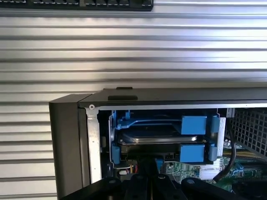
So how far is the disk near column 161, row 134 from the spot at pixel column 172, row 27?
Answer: 222 millimetres.
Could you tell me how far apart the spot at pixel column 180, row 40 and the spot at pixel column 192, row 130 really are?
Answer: 208 millimetres.
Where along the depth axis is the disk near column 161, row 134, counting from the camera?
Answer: 188 millimetres.
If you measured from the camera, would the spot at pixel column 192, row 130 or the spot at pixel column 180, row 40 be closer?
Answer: The spot at pixel column 192, row 130.
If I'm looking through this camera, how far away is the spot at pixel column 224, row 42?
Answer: 321 millimetres.
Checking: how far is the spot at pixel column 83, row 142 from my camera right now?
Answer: 157 millimetres.
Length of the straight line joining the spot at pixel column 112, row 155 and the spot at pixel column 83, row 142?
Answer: 36 millimetres.
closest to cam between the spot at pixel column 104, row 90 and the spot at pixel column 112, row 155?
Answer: The spot at pixel column 112, row 155.
